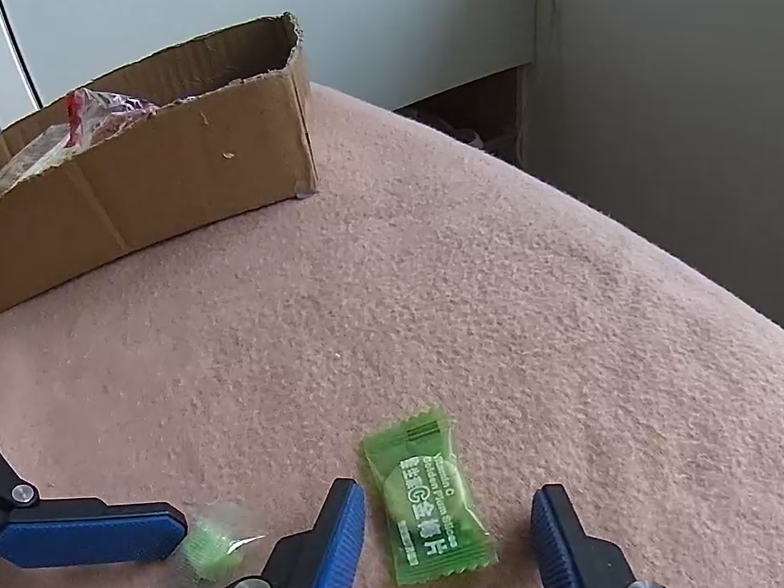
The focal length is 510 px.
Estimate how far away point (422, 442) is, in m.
0.140
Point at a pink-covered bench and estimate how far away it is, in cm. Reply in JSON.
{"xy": [687, 358], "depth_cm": 15.3}
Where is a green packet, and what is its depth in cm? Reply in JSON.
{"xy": [427, 506], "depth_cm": 12.7}
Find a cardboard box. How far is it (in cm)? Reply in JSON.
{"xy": [126, 176], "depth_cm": 17.9}
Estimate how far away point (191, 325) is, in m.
0.180
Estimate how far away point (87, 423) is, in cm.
15.6
